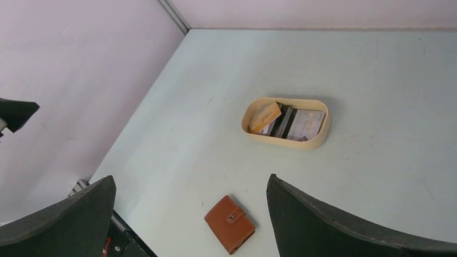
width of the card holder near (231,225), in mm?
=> 80mm
